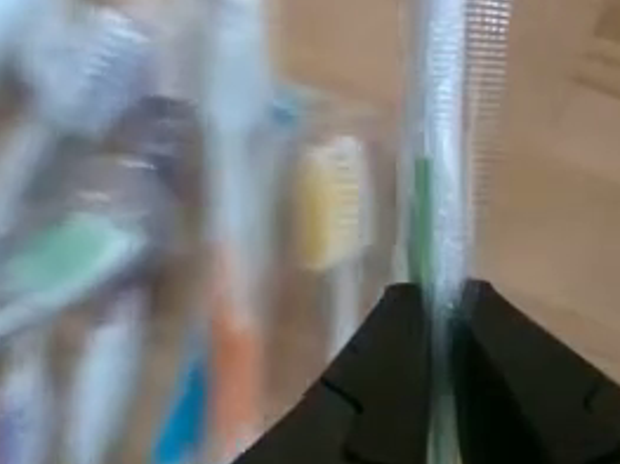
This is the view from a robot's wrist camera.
What distance separates point (423, 408) from the camera in centimetres? No need to be exact. Just the number. 7
Of the two, point (331, 389) and point (251, 93), which is closest to the camera? point (331, 389)
Depth check: which is nearer the camera, point (517, 399) or point (559, 22)? point (517, 399)
Give me the direct distance from point (434, 323) to point (331, 389). Use centimetres. No need to be exact. Just the number. 2
Guess how far point (434, 323) is from the lens. Use centimetres. No need to be exact. Just the number. 9
How far off is point (5, 217) from whoever took this picture in centimetres? No need to be exact. Just the number. 21
Length of the straight line joining point (5, 217) and point (559, 22) in centimetres? No need to be exact. Just the number. 15
